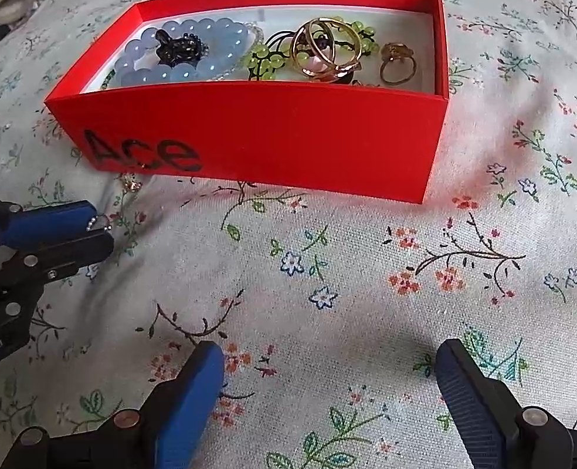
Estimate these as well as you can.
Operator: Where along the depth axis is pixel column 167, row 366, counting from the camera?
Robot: 12.6 centimeters
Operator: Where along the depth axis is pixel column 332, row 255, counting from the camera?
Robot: 13.8 centimeters
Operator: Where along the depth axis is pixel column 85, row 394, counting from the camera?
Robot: 12.0 centimeters
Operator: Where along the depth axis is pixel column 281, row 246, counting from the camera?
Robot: 14.2 centimeters
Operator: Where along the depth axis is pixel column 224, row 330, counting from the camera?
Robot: 13.1 centimeters
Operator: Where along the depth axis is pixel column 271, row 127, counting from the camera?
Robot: 12.6 centimeters
